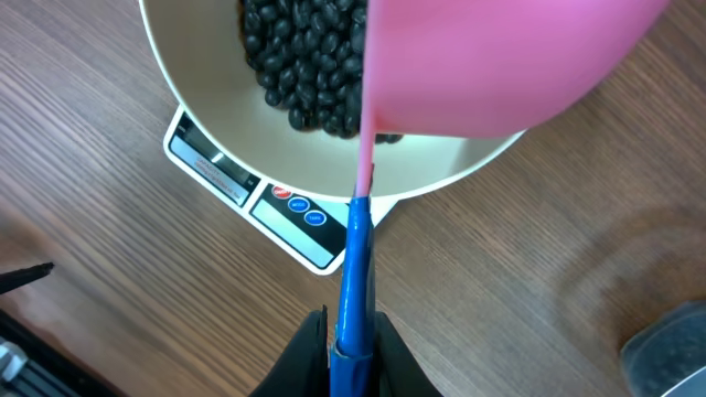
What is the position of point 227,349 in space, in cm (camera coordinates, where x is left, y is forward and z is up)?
(10.8, 31.5, -13.4)

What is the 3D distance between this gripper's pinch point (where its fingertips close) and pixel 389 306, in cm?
19.0

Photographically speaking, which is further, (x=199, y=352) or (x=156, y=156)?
(x=199, y=352)

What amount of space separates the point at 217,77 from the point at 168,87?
113 millimetres

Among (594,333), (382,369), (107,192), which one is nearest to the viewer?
(382,369)

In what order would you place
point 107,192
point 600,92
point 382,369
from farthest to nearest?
1. point 107,192
2. point 600,92
3. point 382,369

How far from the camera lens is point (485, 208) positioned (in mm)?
243

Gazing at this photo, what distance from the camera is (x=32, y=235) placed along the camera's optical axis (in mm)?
317

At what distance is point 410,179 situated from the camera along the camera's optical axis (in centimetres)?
15.3

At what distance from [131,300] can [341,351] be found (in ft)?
1.051

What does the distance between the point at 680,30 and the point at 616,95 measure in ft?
0.140

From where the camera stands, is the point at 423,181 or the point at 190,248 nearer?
the point at 423,181

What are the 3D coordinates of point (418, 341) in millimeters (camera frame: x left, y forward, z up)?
(-55, 280, -113)

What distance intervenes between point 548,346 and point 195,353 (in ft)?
0.970

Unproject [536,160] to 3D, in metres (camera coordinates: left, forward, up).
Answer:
(-0.121, 0.229, 0.024)

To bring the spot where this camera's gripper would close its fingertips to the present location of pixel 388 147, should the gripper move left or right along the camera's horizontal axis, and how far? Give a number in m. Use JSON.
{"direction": "right", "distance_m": 0.021}

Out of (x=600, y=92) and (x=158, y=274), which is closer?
(x=600, y=92)

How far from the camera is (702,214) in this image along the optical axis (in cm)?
22.2

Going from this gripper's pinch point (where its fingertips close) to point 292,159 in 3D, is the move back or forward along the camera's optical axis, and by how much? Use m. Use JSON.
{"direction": "forward", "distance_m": 0.078}

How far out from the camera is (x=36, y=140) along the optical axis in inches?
11.33

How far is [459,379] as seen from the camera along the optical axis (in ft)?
0.932

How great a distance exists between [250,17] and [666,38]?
22.9 cm

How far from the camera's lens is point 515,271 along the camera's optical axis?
252 millimetres

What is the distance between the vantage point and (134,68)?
10.12 inches

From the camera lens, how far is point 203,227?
28.4 cm

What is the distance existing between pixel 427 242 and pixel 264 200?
0.391 ft

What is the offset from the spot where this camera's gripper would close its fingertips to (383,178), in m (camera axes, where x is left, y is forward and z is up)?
(-0.016, 0.067, 0.044)
